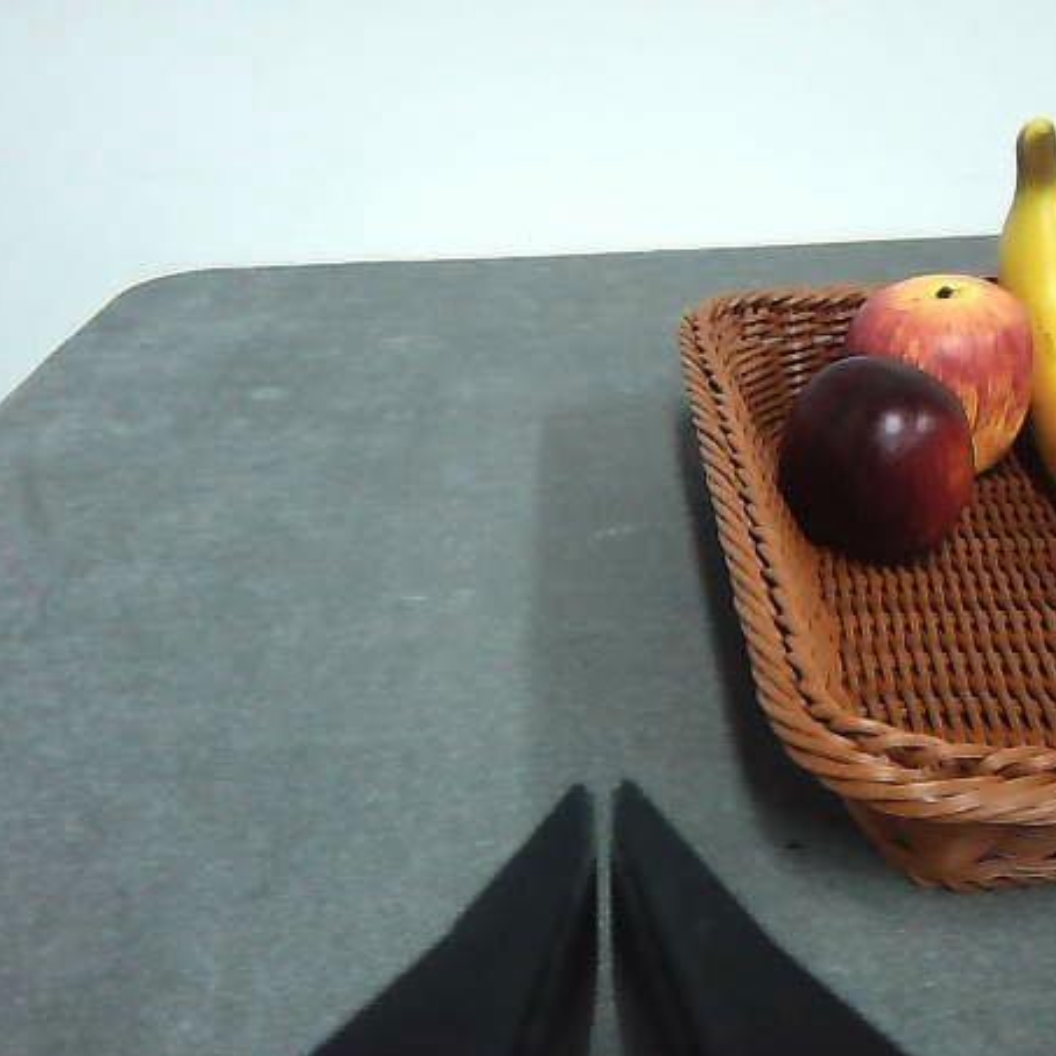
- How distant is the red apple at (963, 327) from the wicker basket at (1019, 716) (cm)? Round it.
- 14 centimetres.
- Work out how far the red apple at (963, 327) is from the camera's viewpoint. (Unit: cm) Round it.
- 37 centimetres.
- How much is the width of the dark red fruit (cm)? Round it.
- 6 centimetres.
